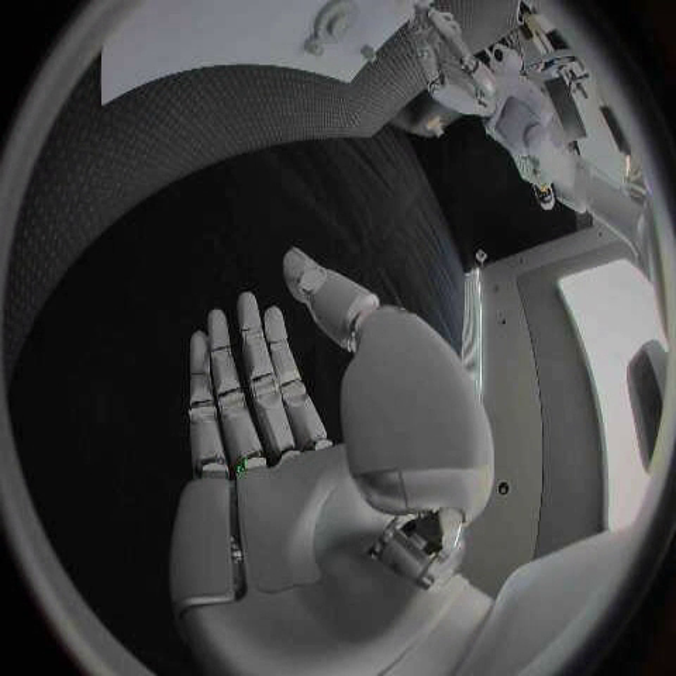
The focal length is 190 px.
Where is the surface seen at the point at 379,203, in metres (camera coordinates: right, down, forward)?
(0.283, -0.633, 0.999)

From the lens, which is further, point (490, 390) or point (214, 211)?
point (490, 390)

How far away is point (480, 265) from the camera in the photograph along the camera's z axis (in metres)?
2.152

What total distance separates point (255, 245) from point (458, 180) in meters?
2.330

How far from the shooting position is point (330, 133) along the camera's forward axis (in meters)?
0.370

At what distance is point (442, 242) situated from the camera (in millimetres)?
1661

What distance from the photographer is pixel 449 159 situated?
4.873ft

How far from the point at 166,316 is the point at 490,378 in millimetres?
2219

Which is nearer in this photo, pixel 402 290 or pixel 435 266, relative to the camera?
pixel 402 290

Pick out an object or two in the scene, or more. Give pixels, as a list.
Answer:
- table [157,254]

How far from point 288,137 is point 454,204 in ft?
7.838

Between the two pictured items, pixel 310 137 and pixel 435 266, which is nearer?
pixel 310 137

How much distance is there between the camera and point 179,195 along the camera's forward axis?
39.1 cm

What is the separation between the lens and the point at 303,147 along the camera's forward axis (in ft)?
2.241

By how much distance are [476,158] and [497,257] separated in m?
1.237

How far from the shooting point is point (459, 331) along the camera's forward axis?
173.0cm

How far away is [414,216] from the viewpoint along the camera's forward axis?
51.10 inches

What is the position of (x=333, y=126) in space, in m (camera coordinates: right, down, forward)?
(0.003, -0.407, 0.349)
